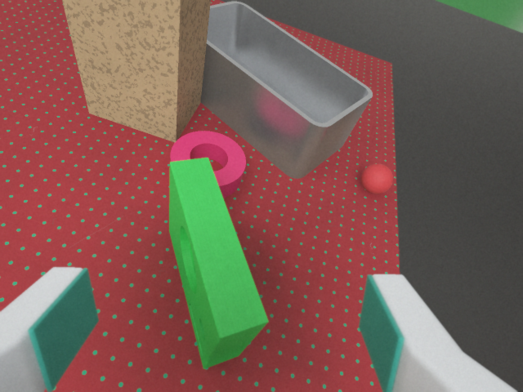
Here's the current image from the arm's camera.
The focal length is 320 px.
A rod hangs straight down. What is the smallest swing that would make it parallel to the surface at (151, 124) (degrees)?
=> ~0°
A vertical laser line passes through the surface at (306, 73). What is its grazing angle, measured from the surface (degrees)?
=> ~0°
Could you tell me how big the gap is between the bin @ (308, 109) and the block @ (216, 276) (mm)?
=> ~99mm
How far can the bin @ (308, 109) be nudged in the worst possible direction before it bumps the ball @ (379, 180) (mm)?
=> ~37mm
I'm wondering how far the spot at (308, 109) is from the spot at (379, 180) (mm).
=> ~121mm
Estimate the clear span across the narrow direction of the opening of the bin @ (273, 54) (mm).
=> ~87mm
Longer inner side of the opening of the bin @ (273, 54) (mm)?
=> ~179mm
